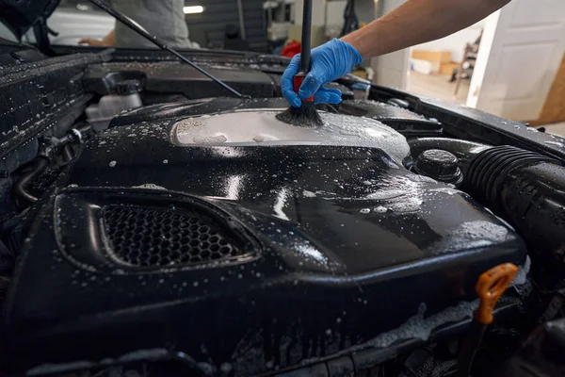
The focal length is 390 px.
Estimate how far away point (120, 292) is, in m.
0.357
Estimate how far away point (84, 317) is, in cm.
34.7
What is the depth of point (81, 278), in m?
0.362
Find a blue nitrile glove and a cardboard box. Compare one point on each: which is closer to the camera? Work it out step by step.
Blue nitrile glove: at (320, 73), depth ≈ 68.8 cm
Cardboard box: at (432, 56), depth ≈ 439.4 cm
Depths: 68.8 < 439.4
Closer: blue nitrile glove
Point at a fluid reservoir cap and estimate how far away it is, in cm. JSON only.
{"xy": [439, 166], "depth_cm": 55.7}
